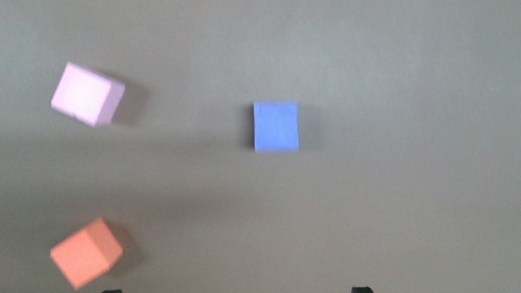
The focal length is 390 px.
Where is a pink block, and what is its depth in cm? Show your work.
Location: (88, 96)
Edge pixels: (77, 119), (97, 73)
Apparent size = sqrt((97 - 77)^2 + (119 - 73)^2) = 50 px
Real size ≈ 6.6 cm
Distance = focal length * real size / apparent size = 390 * 6.6 / 50 = 51.5 cm
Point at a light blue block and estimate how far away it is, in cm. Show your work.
Location: (274, 117)
Edge pixels: (275, 101), (277, 150)
Apparent size = sqrt((277 - 275)^2 + (150 - 101)^2) = 49 px
Real size ≈ 6.6 cm
Distance = focal length * real size / apparent size = 390 * 6.6 / 49 = 52.5 cm
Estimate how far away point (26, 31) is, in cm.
54.3
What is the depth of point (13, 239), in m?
0.59
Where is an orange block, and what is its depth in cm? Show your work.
Location: (90, 251)
Edge pixels: (74, 234), (101, 274)
Apparent size = sqrt((101 - 74)^2 + (274 - 234)^2) = 48 px
Real size ≈ 6.7 cm
Distance = focal length * real size / apparent size = 390 * 6.7 / 48 = 54.4 cm
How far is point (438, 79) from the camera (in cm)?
56.8
